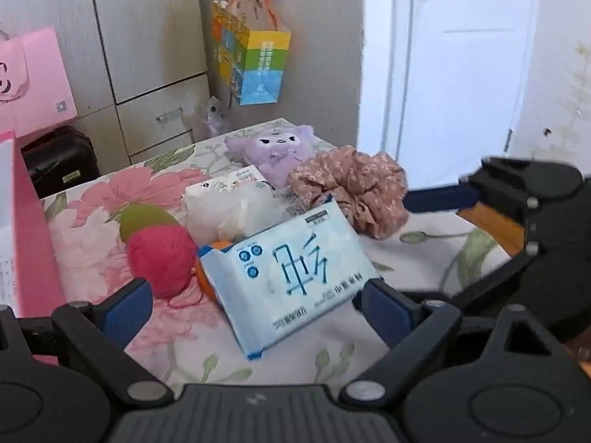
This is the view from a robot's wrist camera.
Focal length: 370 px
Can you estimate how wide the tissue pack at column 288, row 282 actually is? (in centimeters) Around 7.3 centimeters, I'd say.
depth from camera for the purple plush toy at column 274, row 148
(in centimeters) 40.0 centimeters or so.
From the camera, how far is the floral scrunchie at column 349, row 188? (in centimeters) Roughly 33.6 centimeters from the viewpoint.
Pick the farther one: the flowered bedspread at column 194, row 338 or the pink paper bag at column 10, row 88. The pink paper bag lies farther out.
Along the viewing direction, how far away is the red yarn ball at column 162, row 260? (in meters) I'd say 0.274 meters.
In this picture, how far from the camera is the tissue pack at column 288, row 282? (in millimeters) It's roughly 251 millimeters from the lens.
